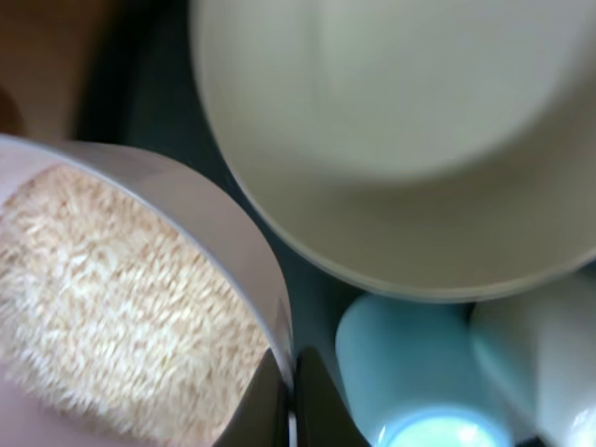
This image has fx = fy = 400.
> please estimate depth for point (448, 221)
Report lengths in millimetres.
186
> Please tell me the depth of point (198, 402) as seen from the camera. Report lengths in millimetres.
136
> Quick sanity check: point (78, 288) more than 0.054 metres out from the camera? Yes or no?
Yes
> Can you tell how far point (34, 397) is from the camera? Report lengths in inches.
5.2
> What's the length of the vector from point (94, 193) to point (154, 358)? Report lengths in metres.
0.058
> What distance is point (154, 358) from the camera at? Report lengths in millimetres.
136
